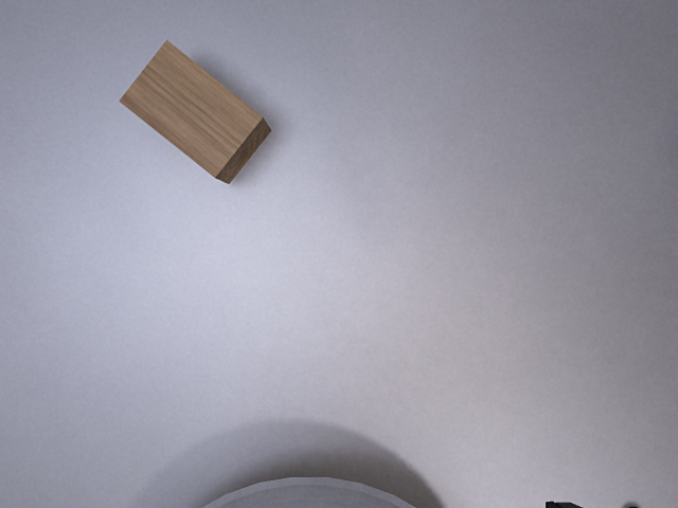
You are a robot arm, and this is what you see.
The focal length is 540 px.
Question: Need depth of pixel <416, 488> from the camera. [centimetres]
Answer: 23.3 centimetres

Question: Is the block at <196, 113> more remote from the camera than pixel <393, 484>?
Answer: No

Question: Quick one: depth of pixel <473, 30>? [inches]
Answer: 8.9 inches

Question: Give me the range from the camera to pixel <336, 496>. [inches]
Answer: 8.4 inches

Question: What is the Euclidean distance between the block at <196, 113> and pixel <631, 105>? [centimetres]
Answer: 17.9 centimetres

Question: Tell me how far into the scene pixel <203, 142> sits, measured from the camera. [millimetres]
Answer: 202 millimetres

